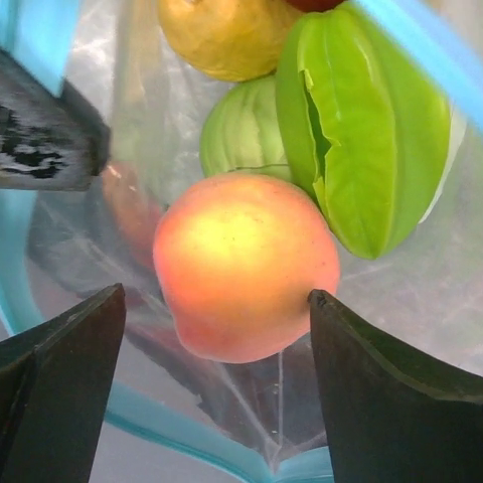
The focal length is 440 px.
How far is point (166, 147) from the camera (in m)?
0.312
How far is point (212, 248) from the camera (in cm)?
14.4
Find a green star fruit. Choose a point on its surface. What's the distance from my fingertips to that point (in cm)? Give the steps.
Where the fingertips would meet: pixel (214, 294), depth ≈ 14.9 cm
Green star fruit: pixel (364, 127), depth ≈ 14.7 cm
Ahead = object depth − fingertip depth = 14.7 − 14.9 = -0.2 cm
Right of the fingertips ≈ 5.1 cm
Down from the fingertips ≈ -5.6 cm
Straight-line distance = √(ahead² + right² + down²) = √((-0.2)² + 5.1² + (-5.6)²) = 7.6 cm
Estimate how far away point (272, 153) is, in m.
0.191
